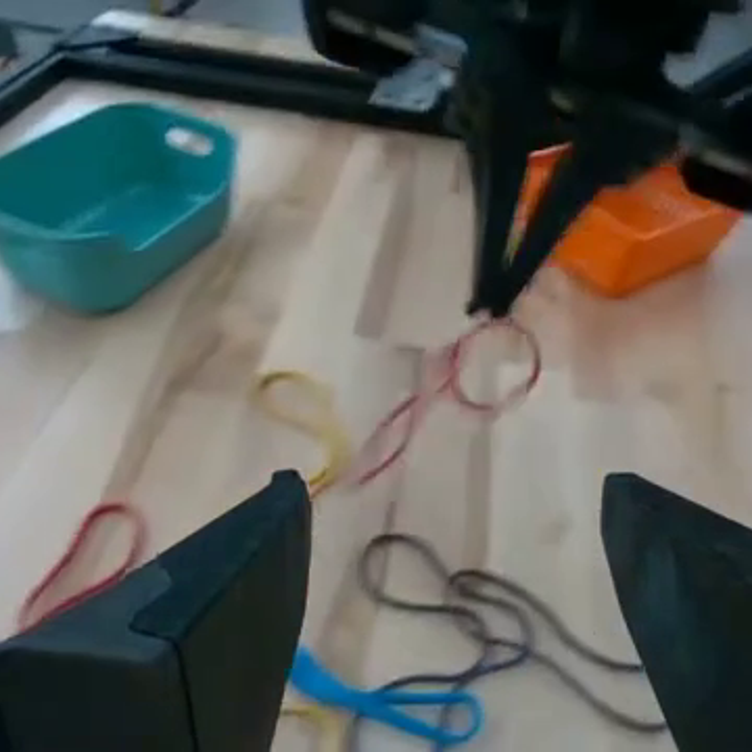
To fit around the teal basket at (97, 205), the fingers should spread 160 mm.
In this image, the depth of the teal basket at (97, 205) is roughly 460 mm.
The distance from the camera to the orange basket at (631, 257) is 426 mm.
